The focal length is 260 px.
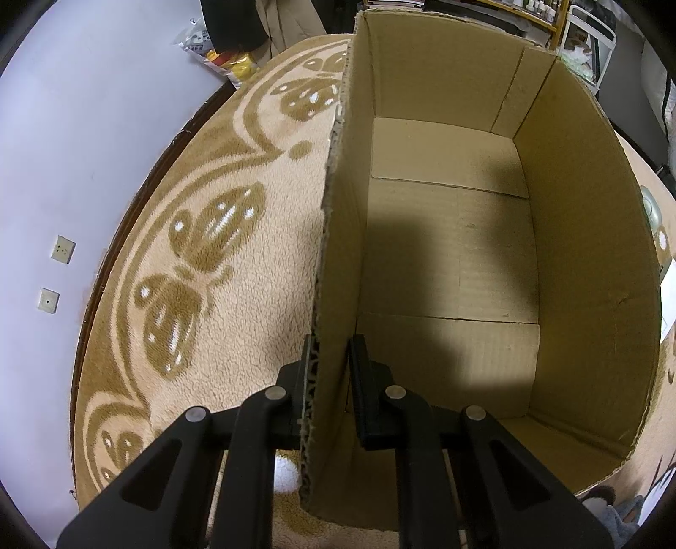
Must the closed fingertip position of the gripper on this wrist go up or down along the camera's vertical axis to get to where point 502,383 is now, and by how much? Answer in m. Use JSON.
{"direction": "down", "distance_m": 0.040}

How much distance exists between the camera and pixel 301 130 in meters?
0.23

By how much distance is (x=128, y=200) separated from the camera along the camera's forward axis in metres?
0.76

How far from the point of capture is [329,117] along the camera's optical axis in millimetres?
231

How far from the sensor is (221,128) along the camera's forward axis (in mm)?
270

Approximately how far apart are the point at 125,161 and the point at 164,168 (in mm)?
189

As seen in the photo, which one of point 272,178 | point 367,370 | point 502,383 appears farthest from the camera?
point 272,178

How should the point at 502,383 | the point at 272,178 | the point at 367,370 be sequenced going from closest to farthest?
1. the point at 367,370
2. the point at 502,383
3. the point at 272,178

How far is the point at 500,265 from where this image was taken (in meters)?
0.16

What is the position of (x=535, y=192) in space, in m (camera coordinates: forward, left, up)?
(0.153, -0.159, 0.066)

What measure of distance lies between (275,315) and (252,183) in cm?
12.7

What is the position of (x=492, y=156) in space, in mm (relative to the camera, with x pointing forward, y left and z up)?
(177, -135, 103)

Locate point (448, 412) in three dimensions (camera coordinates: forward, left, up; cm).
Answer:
(7.1, -3.7, -4.5)

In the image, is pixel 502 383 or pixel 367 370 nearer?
pixel 367 370

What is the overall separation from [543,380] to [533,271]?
0.266ft

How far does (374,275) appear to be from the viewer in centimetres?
17.1

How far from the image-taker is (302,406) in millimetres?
72

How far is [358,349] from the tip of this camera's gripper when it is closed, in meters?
0.03

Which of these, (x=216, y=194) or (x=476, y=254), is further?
(x=216, y=194)

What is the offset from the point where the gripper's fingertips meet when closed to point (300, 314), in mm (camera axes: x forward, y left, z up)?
(50, 24, 7)

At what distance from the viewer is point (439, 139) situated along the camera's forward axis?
18.7 cm

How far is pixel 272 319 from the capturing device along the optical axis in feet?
0.60

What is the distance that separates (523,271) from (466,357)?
78 millimetres

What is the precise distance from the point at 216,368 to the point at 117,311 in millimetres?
165

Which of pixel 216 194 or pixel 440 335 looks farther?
pixel 216 194

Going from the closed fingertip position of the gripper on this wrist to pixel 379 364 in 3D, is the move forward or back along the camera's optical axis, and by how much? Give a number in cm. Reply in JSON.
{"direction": "back", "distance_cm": 3.6}

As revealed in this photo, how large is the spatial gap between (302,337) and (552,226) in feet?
0.65
